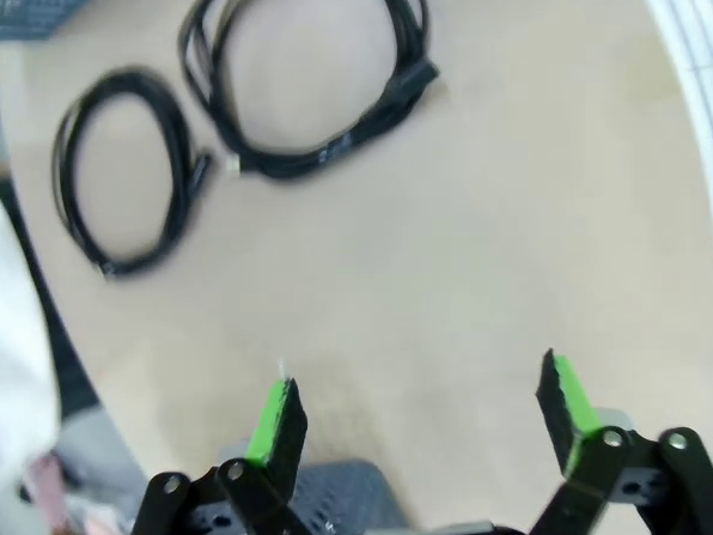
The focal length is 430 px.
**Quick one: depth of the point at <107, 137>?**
Approximately 0.327 m.

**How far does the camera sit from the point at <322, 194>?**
Approximately 0.295 m.

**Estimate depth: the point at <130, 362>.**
Approximately 0.383 m.

